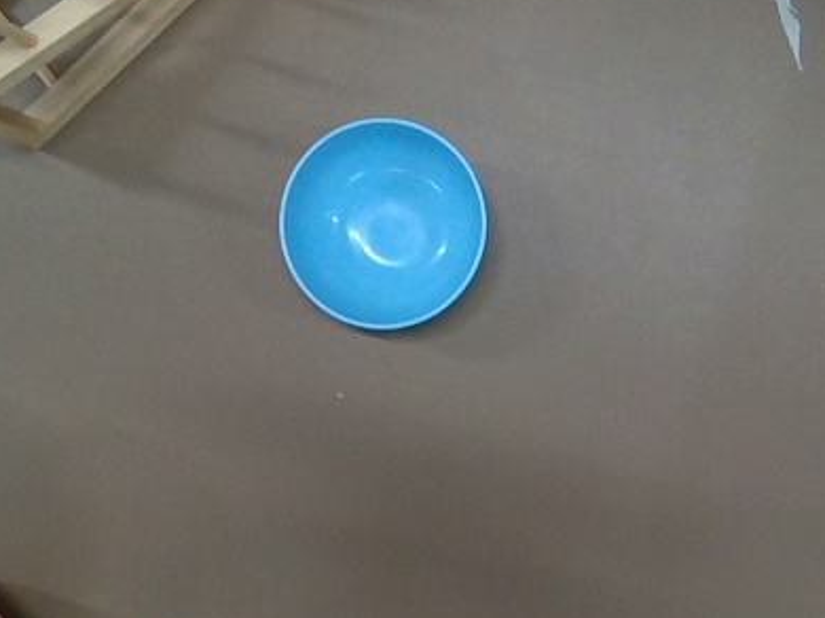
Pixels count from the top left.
The blue bowl: how wide?
5.3 in
what depth is the blue bowl at
22.2 in
